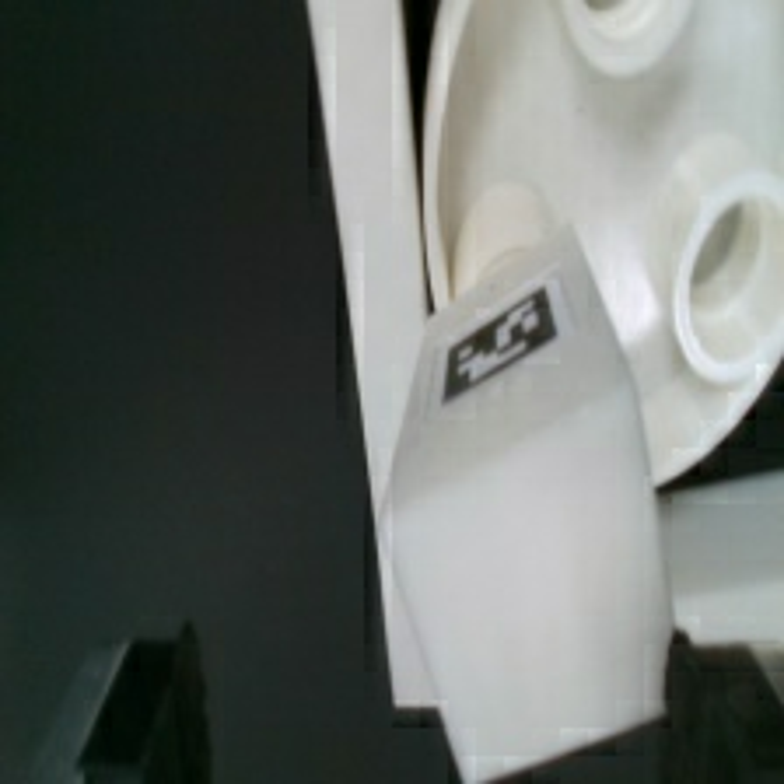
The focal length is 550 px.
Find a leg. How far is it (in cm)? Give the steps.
Position in the image: (526, 456)
Edges: (385, 544), (649, 472)
Size in the image = sqrt((649 - 385)**2 + (544 - 472)**2) = 274 px
Physical size ~ 3.7 cm
Depth = focal length * physical size / size in the image = 550 * 3.7 / 274 = 7.4 cm
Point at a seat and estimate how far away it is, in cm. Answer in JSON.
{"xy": [649, 141], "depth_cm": 15.5}
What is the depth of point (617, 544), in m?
0.077
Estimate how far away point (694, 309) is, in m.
0.156
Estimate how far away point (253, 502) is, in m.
0.200
